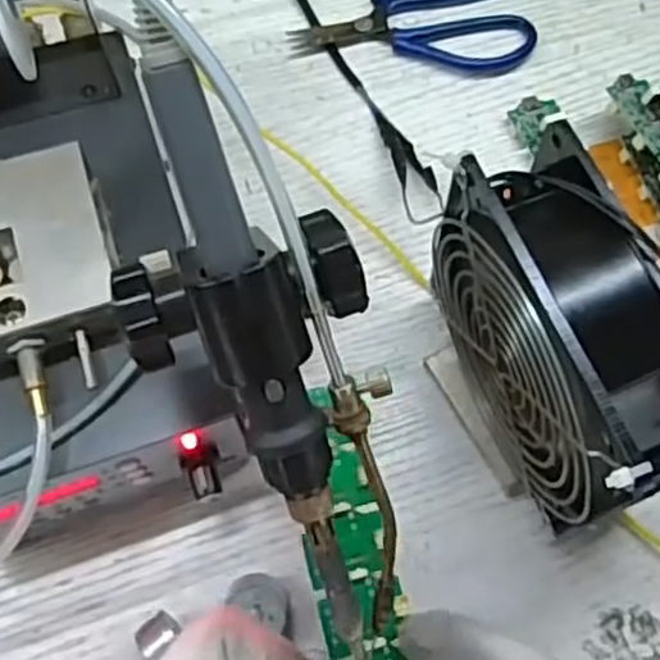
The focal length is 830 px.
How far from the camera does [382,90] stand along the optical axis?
0.42 meters

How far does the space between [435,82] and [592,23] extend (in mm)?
98

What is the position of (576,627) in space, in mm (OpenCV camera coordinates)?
(98, 115, 333)

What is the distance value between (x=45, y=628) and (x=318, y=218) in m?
0.20

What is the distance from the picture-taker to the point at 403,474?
14.11 inches

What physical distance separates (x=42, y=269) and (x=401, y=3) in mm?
255

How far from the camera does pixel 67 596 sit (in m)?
0.34

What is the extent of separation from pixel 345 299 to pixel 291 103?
0.707 ft

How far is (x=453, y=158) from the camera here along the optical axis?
403mm

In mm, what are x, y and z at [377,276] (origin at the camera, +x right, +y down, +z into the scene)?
(23, -26, 385)

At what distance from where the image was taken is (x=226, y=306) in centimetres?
21.5

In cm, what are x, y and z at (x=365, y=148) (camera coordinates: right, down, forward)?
(1.9, -9.2, 40.7)

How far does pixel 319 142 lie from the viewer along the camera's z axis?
0.41 m

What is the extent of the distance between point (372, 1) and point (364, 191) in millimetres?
114

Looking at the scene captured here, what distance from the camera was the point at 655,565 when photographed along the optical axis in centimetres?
34.0

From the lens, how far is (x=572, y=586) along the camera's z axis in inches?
13.28

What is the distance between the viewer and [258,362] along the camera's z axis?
8.66 inches
